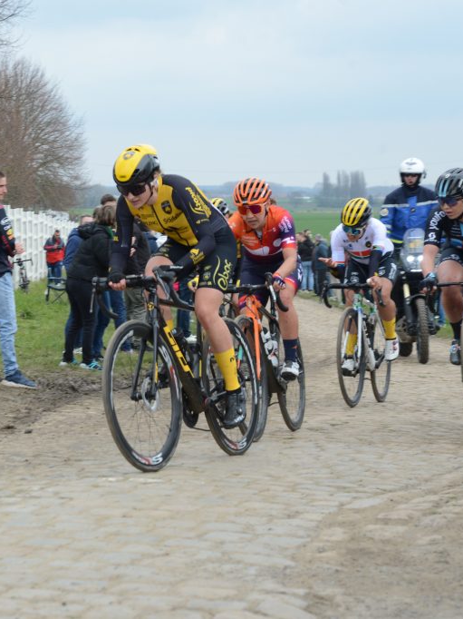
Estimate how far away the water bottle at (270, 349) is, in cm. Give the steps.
Edge pixels: (268, 328), (274, 367)
Actual size ≈ 33.5 cm
Size in pixels = √((274 − 268)² + (367 − 328)²) = 39 px
Focal length ≈ 1070 px
Depth = focal length × actual size ÷ size in pixels = 1070 × 33.5 ÷ 39 = 919.1 cm
